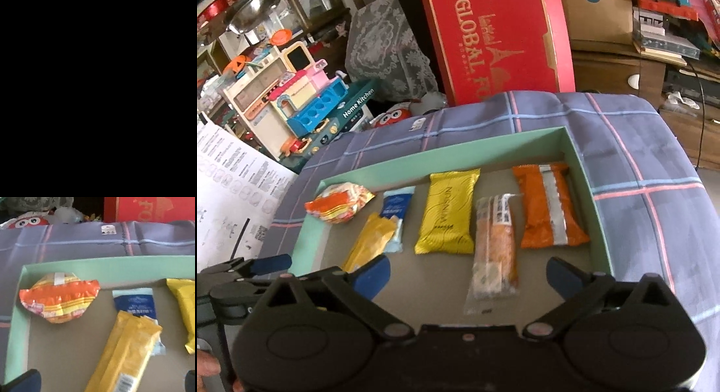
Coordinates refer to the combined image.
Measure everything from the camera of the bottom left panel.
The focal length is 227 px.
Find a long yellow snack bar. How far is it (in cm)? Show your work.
Location: (120, 369)
Endpoints: (97, 364), (139, 383)
Apparent size = √((139 - 97)² + (383 - 364)²) = 46 px
Real size ≈ 4.7 cm
Distance from the camera = focal length × real size / apparent size = 227 × 4.7 / 46 = 23.2 cm
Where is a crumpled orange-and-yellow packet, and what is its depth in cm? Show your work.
Location: (59, 299)
Endpoints: (24, 289), (89, 305)
Apparent size = √((89 - 24)² + (305 - 289)²) = 67 px
Real size ≈ 7.3 cm
Distance from the camera = focal length × real size / apparent size = 227 × 7.3 / 67 = 24.7 cm
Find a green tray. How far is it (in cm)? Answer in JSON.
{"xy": [15, 332], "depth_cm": 22.0}
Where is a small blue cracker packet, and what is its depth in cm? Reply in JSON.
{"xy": [134, 304], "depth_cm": 28.6}
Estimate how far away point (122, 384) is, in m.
0.217
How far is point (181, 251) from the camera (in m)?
0.391
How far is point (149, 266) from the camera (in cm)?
29.5
